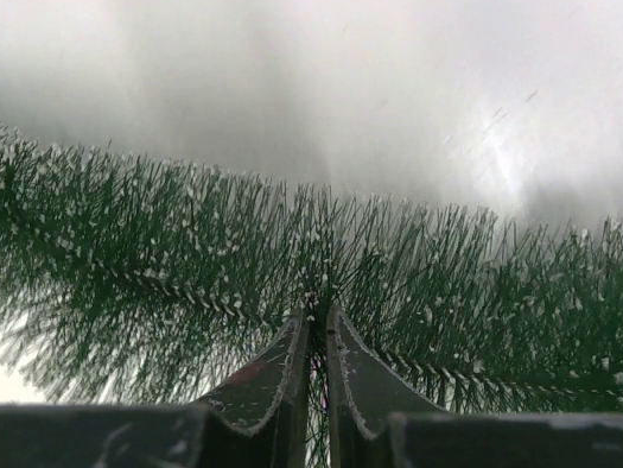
<question>Distance from the spot at (x=405, y=112) to the spot at (x=526, y=352)? Report lengths in millimetres. Leave out the unit.</question>
<answer>108</answer>
<question>Can you tell how far the spot at (x=526, y=352) is from the camera? Report lengths in millimetres. Leave out the unit.</question>
<answer>153</answer>
<question>the depth at the spot at (x=405, y=112)? Report lengths in millimetres. Leave out the unit.</question>
<answer>199</answer>
<question>From the camera's point of view, is the spot at (x=484, y=201) more than 130 millimeters away?</question>
<answer>yes</answer>
